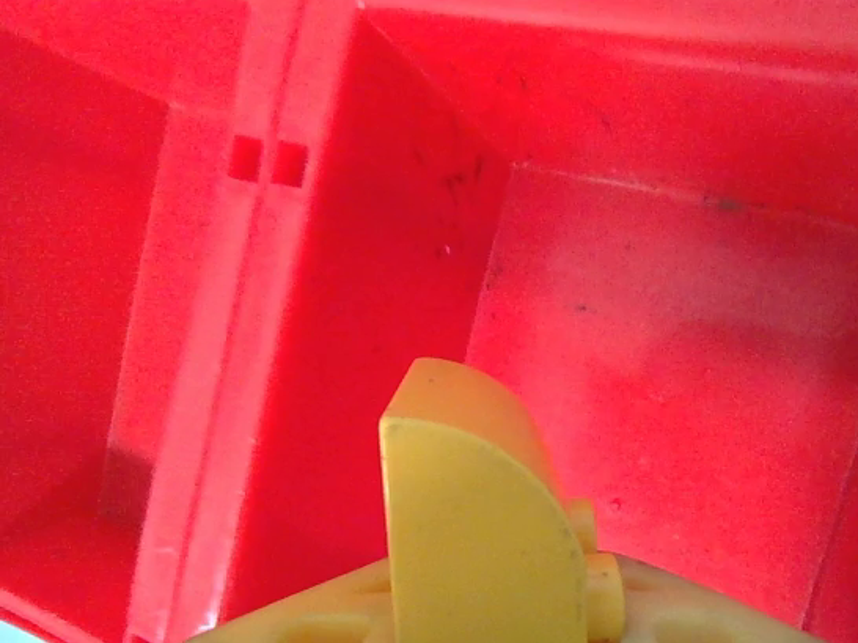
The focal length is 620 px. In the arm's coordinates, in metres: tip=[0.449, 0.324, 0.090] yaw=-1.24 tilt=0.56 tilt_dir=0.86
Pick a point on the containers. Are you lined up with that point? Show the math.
Containers: pixel (692, 349)
Spot straight below the gripper: (508, 587)
Error right in the picture ≈ 0.026 m
Error up in the picture ≈ 0.038 m
Picture right, in the arm's axes = (cos(yaw), sin(yaw)) = (cos(-1.24), sin(-1.24)) = (0.325, -0.946)
Picture up, in the arm's axes = (-sin(yaw), cos(yaw)) = (0.946, 0.325)
Move = error right × picture right + error up × picture up = 0.026 × (0.325, -0.946) + 0.038 × (0.946, 0.325) = (0.044, -0.012) m
New position = tip + move = (0.449, 0.324) + (0.044, -0.012) = (0.493, 0.312) m
Length of the move = √(0.044² + (-0.012)²) = 0.046 m
Lined up (within 0.02 m)? 0.046 ≥ 0.02, so no
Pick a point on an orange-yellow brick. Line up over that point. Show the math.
Orange-yellow brick: pixel (596, 587)
Spot straight below the gripper: (508, 587)
Error right in the picture ≈ 0.017 m
Error up in the picture ≈ 0.010 m
Picture right, in the arm's axes = (cos(yaw), sin(yaw)) = (cos(-1.24), sin(-1.24)) = (0.325, -0.946)
Picture up, in the arm's axes = (-sin(yaw), cos(yaw)) = (0.946, 0.325)
Move = error right × picture right + error up × picture up = 0.017 × (0.325, -0.946) + 0.010 × (0.946, 0.325) = (0.015, -0.013) m
New position = tip + move = (0.449, 0.324) + (0.015, -0.013) = (0.464, 0.311) m
Length of the move = √(0.015² + (-0.013)²) = 0.01985 m
Already lined up (within 0.02 m)? 0.01985 < 0.02, so yes
